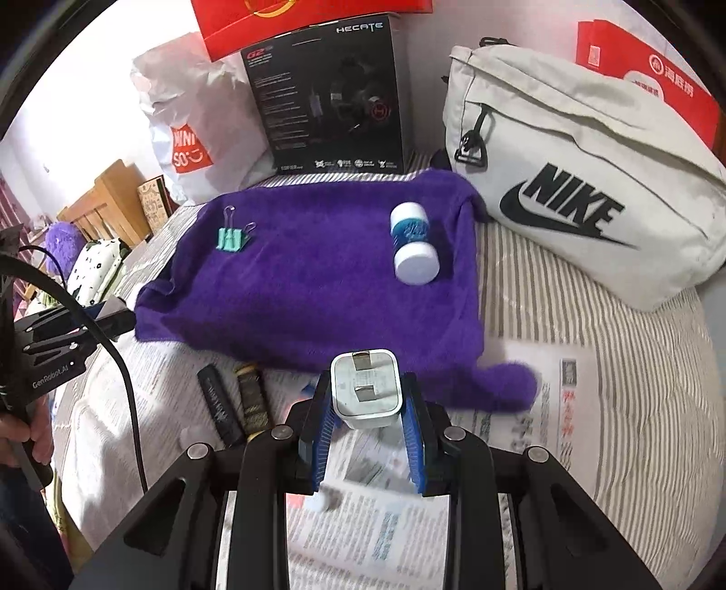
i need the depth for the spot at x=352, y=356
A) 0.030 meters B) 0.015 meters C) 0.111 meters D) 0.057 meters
C
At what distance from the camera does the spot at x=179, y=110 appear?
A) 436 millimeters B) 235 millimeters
B
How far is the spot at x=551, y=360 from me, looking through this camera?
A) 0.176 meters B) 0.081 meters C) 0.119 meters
A
